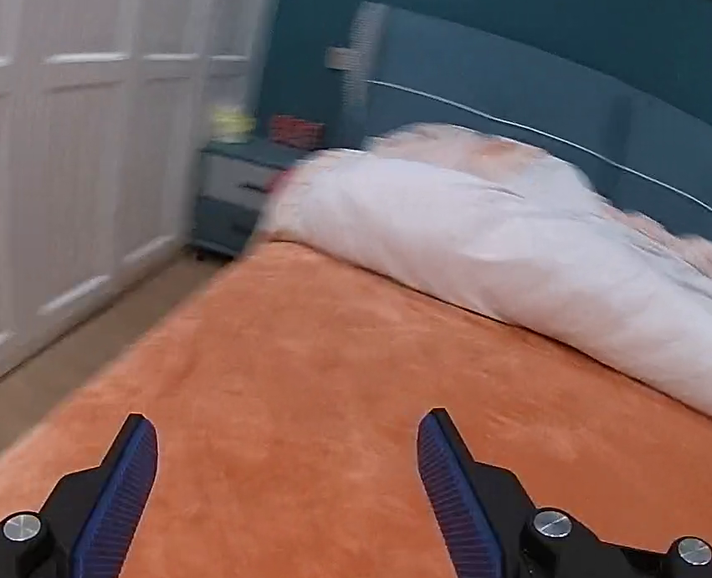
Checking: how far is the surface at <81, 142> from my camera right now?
Somewhere near 115.3 cm.

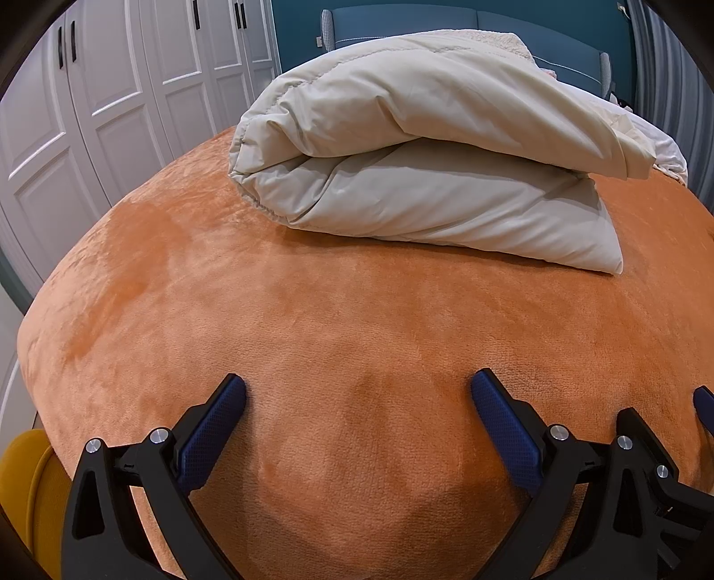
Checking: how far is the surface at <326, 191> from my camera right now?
Somewhere near 12.7 cm.

